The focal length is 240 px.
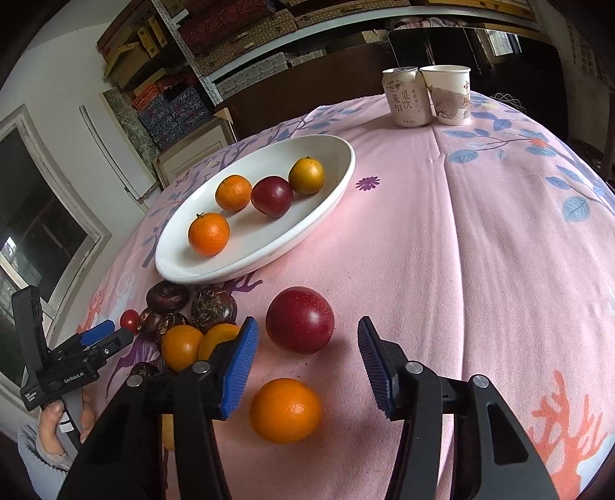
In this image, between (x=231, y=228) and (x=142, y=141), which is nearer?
(x=231, y=228)

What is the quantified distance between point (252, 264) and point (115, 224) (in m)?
1.418

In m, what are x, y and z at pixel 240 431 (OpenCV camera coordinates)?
(-0.043, 0.106, 0.116)

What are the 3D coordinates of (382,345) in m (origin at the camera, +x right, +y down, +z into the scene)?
(0.029, 0.033, 0.087)

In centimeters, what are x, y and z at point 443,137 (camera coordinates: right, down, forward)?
(16.8, -15.6, 23.0)

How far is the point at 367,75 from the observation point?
788 mm

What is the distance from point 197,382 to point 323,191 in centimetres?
20.6

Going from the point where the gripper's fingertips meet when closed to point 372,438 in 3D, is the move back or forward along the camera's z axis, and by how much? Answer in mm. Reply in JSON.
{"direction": "back", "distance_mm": 39}

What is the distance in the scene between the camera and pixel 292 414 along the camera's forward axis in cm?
9.0

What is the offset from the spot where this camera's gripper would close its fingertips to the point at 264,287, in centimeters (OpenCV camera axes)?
(-3.7, -1.6, 6.0)

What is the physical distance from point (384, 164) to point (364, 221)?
0.307ft

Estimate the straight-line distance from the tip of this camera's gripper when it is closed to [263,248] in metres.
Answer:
0.063

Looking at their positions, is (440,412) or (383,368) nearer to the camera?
(440,412)

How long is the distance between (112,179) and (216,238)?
4.648 ft

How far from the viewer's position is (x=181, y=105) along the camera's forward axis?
3.415 ft

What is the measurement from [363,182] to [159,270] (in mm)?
227

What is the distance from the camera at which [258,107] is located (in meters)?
0.983

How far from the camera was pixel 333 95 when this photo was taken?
2.924 feet

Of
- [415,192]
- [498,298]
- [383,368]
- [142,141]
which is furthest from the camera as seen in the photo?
[142,141]

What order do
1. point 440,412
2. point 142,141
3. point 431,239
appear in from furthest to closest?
point 142,141
point 431,239
point 440,412

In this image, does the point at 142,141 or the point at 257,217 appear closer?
the point at 257,217

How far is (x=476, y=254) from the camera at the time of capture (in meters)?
0.128

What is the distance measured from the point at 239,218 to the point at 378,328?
0.205 meters

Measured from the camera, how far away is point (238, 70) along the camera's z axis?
0.871 metres

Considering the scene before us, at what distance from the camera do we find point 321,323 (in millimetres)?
121

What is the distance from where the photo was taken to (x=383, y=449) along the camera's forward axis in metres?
0.084

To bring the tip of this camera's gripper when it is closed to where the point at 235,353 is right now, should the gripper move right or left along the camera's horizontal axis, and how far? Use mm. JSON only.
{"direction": "left", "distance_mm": 30}
